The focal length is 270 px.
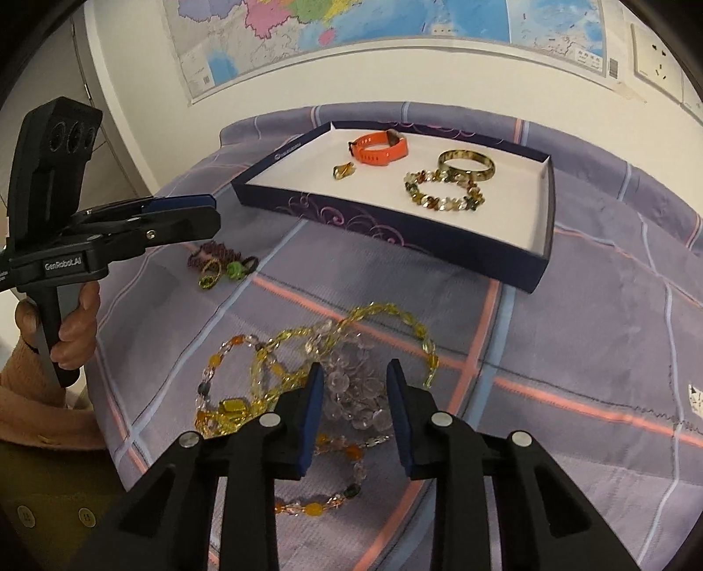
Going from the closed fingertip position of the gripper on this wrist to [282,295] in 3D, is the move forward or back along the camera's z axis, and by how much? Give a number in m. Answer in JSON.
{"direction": "forward", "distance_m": 0.048}

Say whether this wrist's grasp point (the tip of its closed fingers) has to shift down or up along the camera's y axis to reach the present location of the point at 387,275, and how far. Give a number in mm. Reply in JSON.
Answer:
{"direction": "up", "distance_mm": 55}

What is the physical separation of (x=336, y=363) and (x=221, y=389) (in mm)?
72

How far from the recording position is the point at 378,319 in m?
0.153

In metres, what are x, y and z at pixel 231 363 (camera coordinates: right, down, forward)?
(-0.075, 0.037, 0.151)

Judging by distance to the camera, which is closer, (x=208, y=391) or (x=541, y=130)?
(x=208, y=391)

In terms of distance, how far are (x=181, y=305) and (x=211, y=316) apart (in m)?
0.041

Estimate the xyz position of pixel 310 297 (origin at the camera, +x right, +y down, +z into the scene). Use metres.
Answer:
(-0.027, -0.004, 0.172)

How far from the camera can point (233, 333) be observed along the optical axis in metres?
0.165

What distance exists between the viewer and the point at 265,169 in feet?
0.910

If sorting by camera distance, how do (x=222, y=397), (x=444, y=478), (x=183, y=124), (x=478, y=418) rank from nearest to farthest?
(x=444, y=478) < (x=478, y=418) < (x=222, y=397) < (x=183, y=124)

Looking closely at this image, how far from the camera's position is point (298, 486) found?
10.3 centimetres

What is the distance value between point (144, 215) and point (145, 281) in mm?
168

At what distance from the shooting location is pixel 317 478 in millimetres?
104

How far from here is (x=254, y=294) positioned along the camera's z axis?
18.3cm

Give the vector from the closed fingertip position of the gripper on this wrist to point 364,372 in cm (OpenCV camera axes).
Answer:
(0.5, -0.1, 0.5)

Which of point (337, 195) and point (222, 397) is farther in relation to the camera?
point (337, 195)

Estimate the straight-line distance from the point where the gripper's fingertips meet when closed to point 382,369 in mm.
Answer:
15

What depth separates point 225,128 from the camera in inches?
19.85

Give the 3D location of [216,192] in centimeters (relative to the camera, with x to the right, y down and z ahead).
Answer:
(-18.2, -14.8, 30.3)

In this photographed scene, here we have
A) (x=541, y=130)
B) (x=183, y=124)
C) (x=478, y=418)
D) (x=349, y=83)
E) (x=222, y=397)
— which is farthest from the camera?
(x=183, y=124)

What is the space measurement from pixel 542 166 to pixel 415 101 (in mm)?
216

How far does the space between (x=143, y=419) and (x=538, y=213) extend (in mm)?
351

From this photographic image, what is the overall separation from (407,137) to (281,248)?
0.217 m

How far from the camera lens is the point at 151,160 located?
90.2 centimetres

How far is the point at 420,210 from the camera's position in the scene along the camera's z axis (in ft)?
0.680

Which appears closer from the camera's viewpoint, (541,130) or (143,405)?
(143,405)
